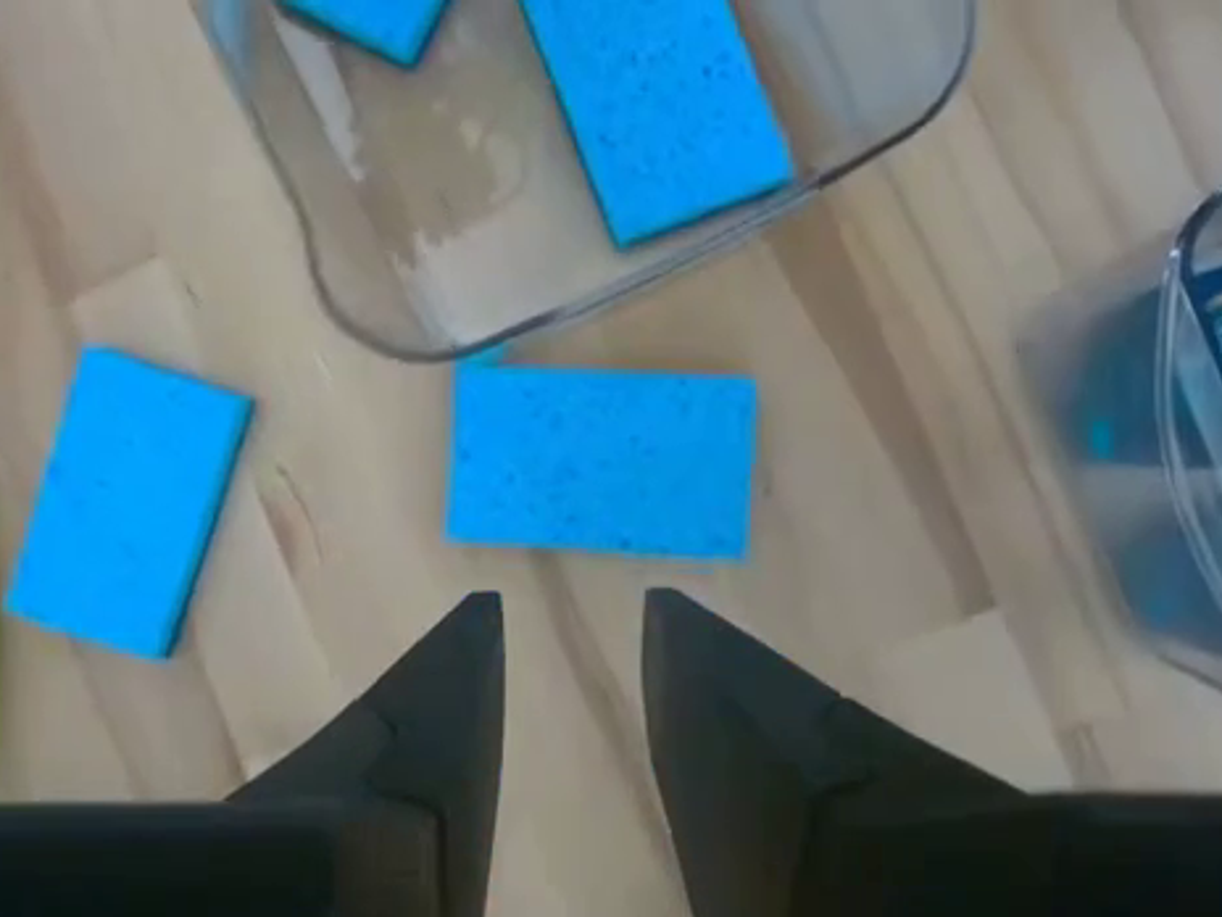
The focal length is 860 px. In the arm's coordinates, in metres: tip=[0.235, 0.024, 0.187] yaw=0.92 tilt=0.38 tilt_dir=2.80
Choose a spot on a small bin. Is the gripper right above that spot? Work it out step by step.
Small bin: pixel (464, 254)
Where the gripper would land: (592, 535)
Error right in the picture ≈ -0.046 m
Error up in the picture ≈ 0.102 m
Picture right, in the arm's axes = (cos(yaw), sin(yaw)) = (cos(0.92), sin(0.92)) = (0.606, 0.796)
Picture up, in the arm's axes = (-sin(yaw), cos(yaw)) = (-0.796, 0.606)
Move = error right × picture right + error up × picture up = -0.046 × (0.606, 0.796) + 0.102 × (-0.796, 0.606) = (-0.109, 0.025) m
Target = tip + move = (0.235, 0.024) + (-0.109, 0.025) = (0.126, 0.049) m
Distance to move = √((-0.109)² + 0.025²) = 0.112 m
Lined up (within 0.02 m)? 0.112 ≥ 0.02, so no
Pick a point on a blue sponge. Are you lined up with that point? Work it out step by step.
Blue sponge: pixel (154, 425)
Where the gripper would land: (592, 535)
Error right in the picture ≈ -0.156 m
Error up in the picture ≈ 0.038 m
Picture right, in the arm's axes = (cos(yaw), sin(yaw)) = (cos(0.92), sin(0.92)) = (0.606, 0.796)
Picture up, in the arm's axes = (-sin(yaw), cos(yaw)) = (-0.796, 0.606)
Move = error right × picture right + error up × picture up = -0.156 × (0.606, 0.796) + 0.038 × (-0.796, 0.606) = (-0.125, -0.101) m
Target = tip + move = (0.235, 0.024) + (-0.125, -0.101) = (0.110, -0.077) m
Distance to move = √((-0.125)² + (-0.101)²) = 0.161 m
Lined up (within 0.02 m)? 0.161 ≥ 0.02, so no
